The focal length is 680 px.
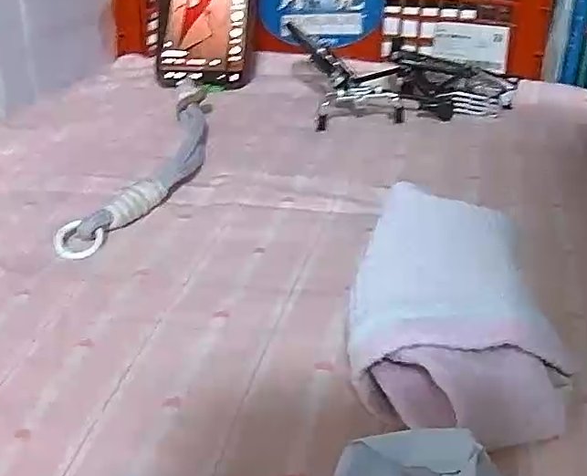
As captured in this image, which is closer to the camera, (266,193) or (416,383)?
(416,383)

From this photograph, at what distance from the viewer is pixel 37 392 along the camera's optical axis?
21.2 cm

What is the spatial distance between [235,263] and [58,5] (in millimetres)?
348

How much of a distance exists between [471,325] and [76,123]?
351 millimetres

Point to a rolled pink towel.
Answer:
[457, 329]

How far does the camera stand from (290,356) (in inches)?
8.87

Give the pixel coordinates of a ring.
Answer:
[62, 247]

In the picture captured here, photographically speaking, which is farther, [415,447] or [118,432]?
[118,432]

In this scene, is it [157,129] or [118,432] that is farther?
[157,129]

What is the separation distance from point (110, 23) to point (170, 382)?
1.491ft

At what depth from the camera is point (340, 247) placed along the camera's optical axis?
0.291 metres

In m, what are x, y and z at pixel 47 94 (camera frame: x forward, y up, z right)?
(0.507, 0.116, -0.196)

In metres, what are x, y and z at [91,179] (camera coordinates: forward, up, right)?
(0.364, 0.034, -0.112)

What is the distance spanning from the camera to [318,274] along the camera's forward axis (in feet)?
0.887

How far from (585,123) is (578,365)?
276mm

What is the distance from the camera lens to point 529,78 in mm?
524

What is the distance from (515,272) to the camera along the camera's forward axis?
19.2 cm

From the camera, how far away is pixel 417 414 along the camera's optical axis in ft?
0.574

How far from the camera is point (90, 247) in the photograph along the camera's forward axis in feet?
0.978
